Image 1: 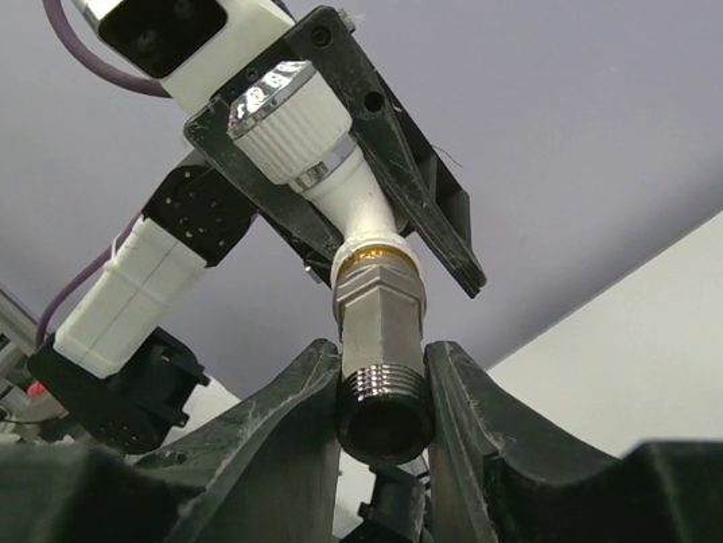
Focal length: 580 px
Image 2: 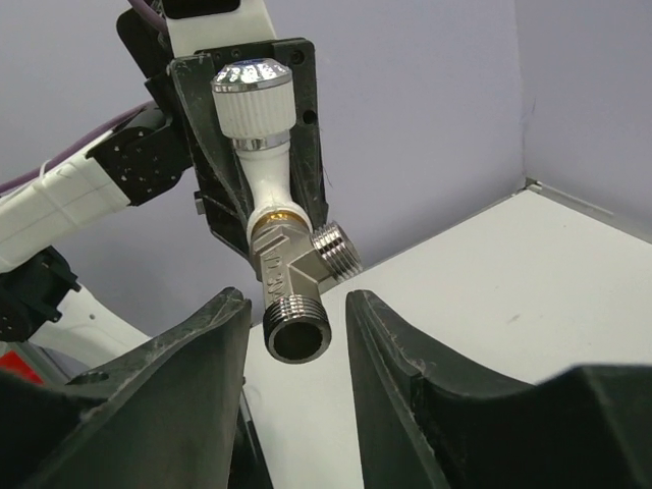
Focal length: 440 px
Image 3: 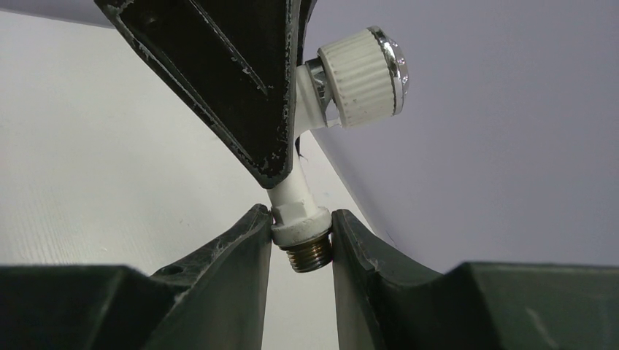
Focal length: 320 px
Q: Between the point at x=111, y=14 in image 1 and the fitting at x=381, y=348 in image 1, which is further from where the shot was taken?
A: point at x=111, y=14 in image 1
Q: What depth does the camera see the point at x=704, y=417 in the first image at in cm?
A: 57.7
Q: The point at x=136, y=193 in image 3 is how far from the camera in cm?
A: 44.1
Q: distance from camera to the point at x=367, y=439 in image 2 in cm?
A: 9.9
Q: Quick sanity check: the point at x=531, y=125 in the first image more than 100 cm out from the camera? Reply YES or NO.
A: NO.
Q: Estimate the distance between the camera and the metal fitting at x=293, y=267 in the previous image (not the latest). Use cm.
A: 14.2
